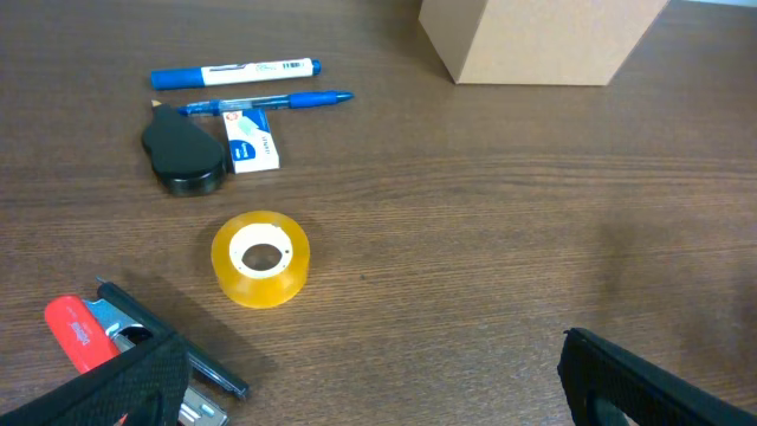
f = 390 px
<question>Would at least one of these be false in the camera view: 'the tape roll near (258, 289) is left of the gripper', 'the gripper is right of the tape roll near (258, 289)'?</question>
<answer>no</answer>
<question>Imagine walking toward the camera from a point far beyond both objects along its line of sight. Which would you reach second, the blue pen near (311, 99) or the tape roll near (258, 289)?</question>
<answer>the tape roll</answer>
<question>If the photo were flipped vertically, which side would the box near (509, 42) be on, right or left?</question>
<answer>right</answer>
